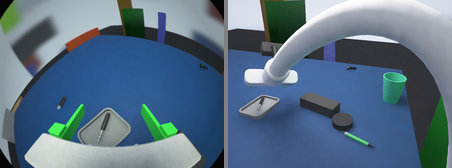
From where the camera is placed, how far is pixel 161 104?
0.536ft

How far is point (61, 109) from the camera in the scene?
21.4 centimetres

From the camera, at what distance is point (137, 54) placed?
30.6 centimetres

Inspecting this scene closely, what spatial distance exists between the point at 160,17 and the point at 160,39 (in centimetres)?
40.8

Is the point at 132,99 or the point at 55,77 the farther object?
the point at 55,77

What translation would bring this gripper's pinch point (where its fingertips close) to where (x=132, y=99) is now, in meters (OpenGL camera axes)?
(0.049, 0.004, -0.065)

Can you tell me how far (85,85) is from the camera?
25.7cm

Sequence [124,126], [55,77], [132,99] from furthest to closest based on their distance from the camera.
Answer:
[55,77] > [132,99] > [124,126]

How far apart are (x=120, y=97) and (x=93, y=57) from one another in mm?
255

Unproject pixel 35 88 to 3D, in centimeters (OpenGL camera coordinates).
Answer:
(-48.4, -3.0, -34.3)

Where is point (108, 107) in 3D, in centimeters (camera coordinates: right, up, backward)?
(-0.9, -5.7, -19.3)

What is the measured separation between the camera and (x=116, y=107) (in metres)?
0.186

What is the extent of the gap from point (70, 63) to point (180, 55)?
55.8cm

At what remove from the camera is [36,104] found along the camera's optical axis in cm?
25.6

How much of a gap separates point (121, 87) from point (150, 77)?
93 mm

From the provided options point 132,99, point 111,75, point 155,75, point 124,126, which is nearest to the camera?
point 124,126

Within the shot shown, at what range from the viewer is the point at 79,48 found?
20.30 inches

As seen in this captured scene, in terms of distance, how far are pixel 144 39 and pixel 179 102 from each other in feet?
1.283

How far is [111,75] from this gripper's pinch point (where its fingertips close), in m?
0.150

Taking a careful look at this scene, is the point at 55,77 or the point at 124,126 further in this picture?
the point at 55,77

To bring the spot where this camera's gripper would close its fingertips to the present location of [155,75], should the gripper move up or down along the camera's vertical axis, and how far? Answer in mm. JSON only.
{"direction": "up", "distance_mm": 67}

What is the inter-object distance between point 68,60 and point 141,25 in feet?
7.199

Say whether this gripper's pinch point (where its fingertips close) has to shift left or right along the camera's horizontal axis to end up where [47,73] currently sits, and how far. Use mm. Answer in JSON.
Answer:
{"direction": "left", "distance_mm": 420}

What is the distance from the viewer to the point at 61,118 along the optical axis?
192mm

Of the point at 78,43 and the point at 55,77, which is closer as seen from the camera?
the point at 55,77

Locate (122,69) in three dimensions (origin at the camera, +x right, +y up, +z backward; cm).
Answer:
(3.5, 4.9, -26.7)

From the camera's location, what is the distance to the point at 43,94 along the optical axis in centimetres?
28.5
